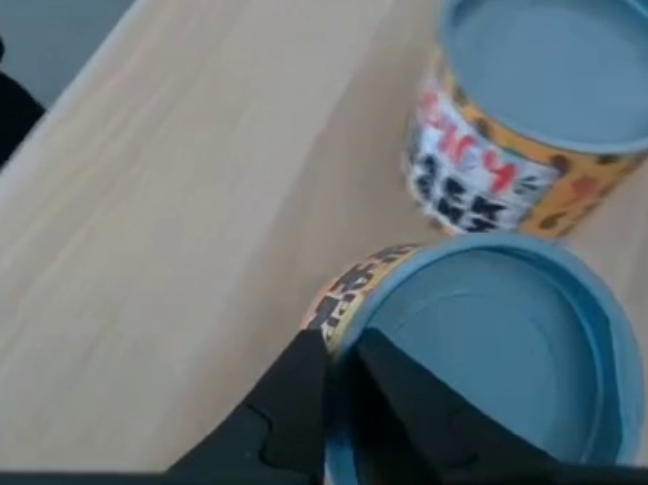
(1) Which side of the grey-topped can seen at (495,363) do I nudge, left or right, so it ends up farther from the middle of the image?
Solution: Left
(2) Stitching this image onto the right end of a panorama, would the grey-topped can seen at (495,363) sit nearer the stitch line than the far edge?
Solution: No
